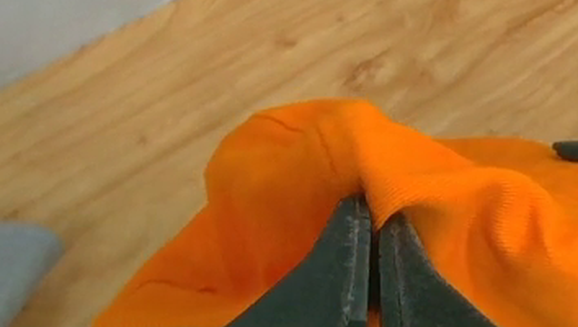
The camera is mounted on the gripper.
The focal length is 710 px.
Pixel [302, 53] is at a depth of 0.616 metres.
The Euclidean distance from pixel [191, 118] to pixel [302, 53] measures 0.113 metres.
The distance from the camera to pixel [48, 123] minus the distance to pixel [268, 185] comes out to 0.403 metres.
